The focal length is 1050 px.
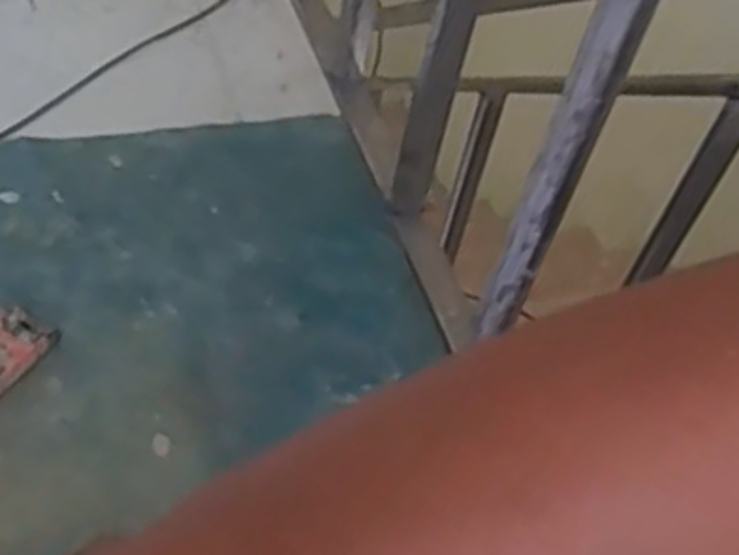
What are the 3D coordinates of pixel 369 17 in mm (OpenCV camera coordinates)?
(-2, -250, 1020)

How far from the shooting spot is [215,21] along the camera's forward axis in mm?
1350

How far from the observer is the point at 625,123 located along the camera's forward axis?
1043mm

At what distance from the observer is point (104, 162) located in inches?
46.48

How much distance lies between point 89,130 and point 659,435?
3.572 feet

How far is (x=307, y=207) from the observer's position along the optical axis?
116.0 cm

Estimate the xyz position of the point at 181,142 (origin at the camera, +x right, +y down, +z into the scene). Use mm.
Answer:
(-221, -158, 1211)

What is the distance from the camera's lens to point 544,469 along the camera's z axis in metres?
0.219

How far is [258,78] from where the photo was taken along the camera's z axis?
1295mm

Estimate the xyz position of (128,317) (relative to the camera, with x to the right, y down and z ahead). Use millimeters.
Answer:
(-246, 40, 1048)

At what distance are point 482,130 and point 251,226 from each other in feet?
1.205

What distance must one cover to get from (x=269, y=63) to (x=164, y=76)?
132 mm

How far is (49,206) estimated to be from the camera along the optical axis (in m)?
1.128

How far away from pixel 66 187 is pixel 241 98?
25.0 centimetres

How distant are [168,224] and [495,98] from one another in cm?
45.6

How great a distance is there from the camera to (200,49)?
131.8 centimetres

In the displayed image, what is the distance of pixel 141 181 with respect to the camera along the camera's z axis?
116.8cm

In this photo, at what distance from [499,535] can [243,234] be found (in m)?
0.939
